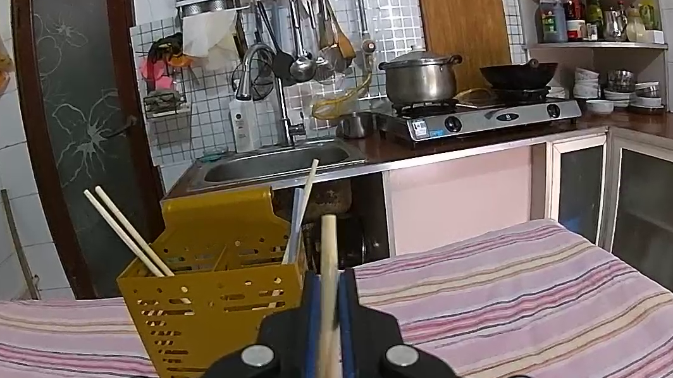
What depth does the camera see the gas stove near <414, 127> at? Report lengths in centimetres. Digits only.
113.1
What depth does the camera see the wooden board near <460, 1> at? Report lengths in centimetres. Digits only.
154.2
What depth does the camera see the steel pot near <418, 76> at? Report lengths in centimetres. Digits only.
120.6
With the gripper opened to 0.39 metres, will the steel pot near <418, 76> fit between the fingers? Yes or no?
yes
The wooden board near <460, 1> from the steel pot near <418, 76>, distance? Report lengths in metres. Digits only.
0.644
